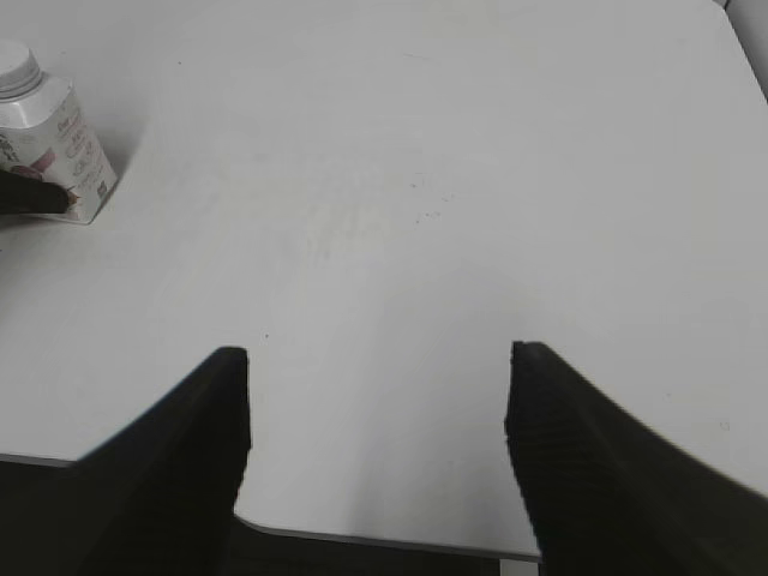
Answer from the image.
- the cap distance (gripper tips): 36.3 centimeters.
- left or right the bottle: Left.
- tool tip to the bottle along axis: 29.4 centimeters.
